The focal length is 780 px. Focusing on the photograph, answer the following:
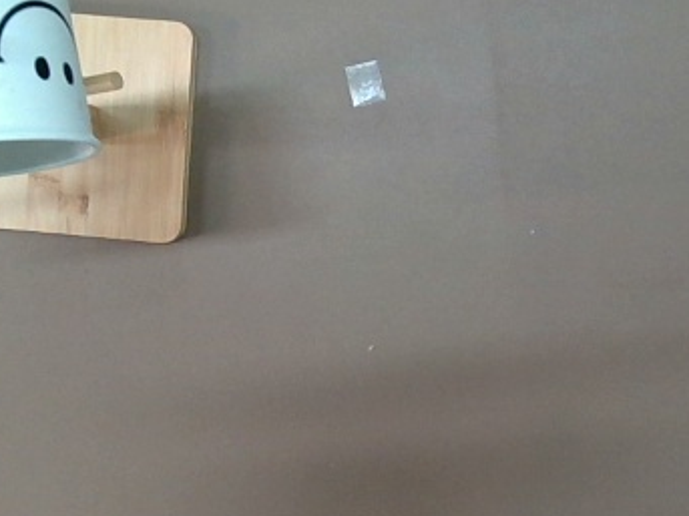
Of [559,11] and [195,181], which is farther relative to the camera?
[195,181]

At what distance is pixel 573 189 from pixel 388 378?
7.62 inches

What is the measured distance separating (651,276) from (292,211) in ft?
0.876

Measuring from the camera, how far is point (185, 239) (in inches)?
23.15

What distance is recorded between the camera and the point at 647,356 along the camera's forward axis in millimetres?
557

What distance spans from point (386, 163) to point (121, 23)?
0.709 feet

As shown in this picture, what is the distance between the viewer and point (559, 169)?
1.822ft

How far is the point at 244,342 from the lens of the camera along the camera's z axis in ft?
1.929

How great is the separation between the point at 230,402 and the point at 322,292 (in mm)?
110

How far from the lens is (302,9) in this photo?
0.567 m

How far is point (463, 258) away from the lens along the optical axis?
22.30 inches

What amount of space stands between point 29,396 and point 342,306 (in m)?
0.252

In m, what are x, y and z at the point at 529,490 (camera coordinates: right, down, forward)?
(0.139, 0.175, 0.573)

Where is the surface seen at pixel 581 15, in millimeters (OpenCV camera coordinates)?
(169, -173, 547)

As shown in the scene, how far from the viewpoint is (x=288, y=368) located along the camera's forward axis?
0.586 m

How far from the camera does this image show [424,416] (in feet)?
1.894

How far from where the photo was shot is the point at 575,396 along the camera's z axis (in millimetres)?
564

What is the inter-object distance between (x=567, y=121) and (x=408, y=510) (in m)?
0.312

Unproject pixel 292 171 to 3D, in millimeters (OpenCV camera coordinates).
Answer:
(-37, -63, 576)
